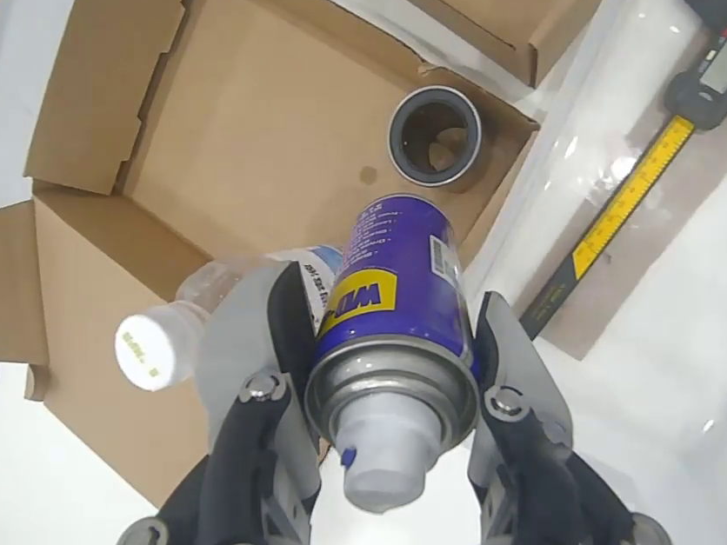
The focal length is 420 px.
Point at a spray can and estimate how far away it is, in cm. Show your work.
Pixel: (392, 394)
Edge pixels: (316, 360), (471, 345)
Size in the image = √((471 − 316)² + (360 − 345)²) = 156 px
Physical size ≈ 3.9 cm
Distance from the camera = focal length × physical size ÷ size in the image = 420 × 3.9 ÷ 156 = 10.5 cm
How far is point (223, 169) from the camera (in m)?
0.33
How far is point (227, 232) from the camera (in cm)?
34.4
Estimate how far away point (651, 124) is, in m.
0.24
